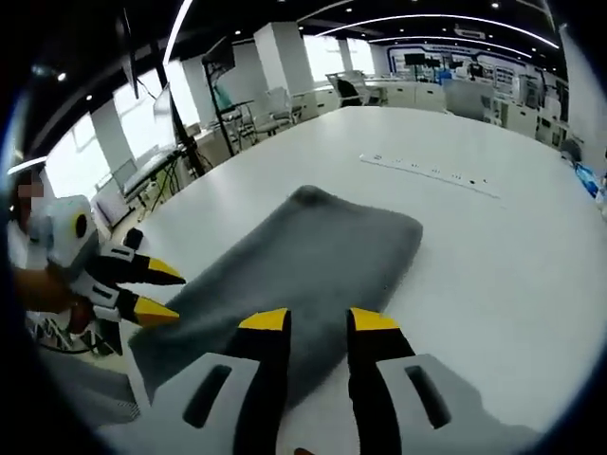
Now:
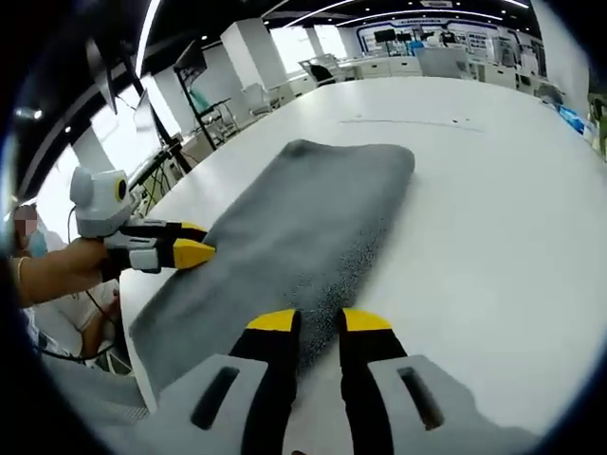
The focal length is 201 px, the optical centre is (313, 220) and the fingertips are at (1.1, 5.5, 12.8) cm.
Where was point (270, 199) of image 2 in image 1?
[276, 250]
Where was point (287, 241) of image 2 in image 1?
[288, 301]
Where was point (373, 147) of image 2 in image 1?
[385, 213]
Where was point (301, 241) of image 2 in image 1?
[301, 304]
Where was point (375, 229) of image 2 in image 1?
[375, 300]
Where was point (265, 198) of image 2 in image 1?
[271, 247]
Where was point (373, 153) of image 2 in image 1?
[383, 220]
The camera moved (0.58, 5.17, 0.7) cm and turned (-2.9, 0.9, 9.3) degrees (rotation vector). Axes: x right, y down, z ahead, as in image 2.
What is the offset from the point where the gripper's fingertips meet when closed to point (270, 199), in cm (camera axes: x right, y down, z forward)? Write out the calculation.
Same point in image 1: (276, 250)
Lens distortion: small
Corrected for the turn = (276, 250) rotated by (2.9, -0.9, -9.3) degrees = (278, 246)
Disparity in y = 246 − 199 = 47 px
Pixels from centre = 246 − 220 = 26 px
Depth = (focal length × move down − pixels from centre × move ahead) ÷ disparity = (201 × 5.17 − 26 × 0.7) ÷ 47 = (1039.17 − 18.2) ÷ 47 = 1020.97 ÷ 47 = 21.7 cm
Right of the camera ≈ -4.8 cm
Down from the camera ≈ -2.3 cm
Offset = (right, down, depth) − fingertips = (-4.8, -2.3, 21.7) − (1.1, 5.5, 12.8) = (-5.9, -7.8, 8.9) cm
Between the fingers? no
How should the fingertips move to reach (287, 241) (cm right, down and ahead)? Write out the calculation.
Same point in image 1: (288, 301)
Lens distortion: too large to triangulate
Estimated depth ≈ 16.2 cm
Right of the camera = (x − centre x) × depth ÷ focal length = (287 − 313) × 16.2 ÷ 201 = -2.1 cm
Down from the camera = (y − centre y) × depth ÷ focal length = (241 − 220) × 16.2 ÷ 201 = 1.7 cm
Offset = (right, down, depth) − fingertips = (-2.1, 1.7, 16.2) − (1.1, 5.5, 12.8) = (-3.2, -3.8, 3.4) cm
Between the fingers? no
